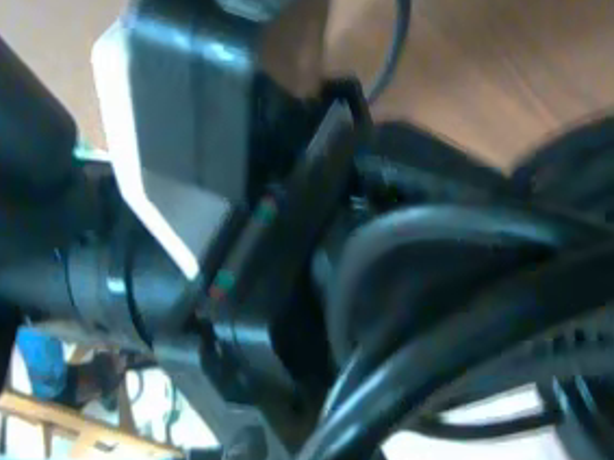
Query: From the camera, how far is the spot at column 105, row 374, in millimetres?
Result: Close to 1930 millimetres.
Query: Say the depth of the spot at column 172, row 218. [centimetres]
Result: 14.8 centimetres.
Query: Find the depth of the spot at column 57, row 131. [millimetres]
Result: Roughly 195 millimetres.
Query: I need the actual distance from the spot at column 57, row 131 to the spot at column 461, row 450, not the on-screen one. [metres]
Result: roughly 0.430 metres
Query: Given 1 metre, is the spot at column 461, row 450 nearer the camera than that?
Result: Yes.
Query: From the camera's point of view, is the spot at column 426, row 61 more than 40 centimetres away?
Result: Yes.
